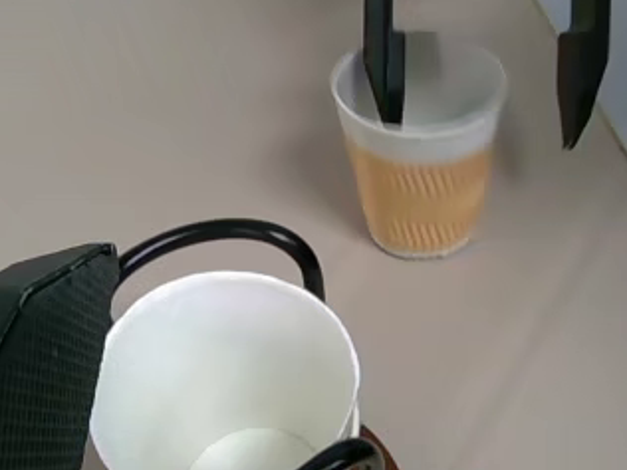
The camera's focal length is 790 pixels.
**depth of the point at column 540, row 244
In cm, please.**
36.8 centimetres

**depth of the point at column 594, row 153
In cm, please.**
40.3 centimetres

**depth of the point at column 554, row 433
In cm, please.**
30.8 centimetres

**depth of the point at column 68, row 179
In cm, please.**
41.4 centimetres

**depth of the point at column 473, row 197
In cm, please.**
34.0 centimetres

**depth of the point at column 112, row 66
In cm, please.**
47.6 centimetres

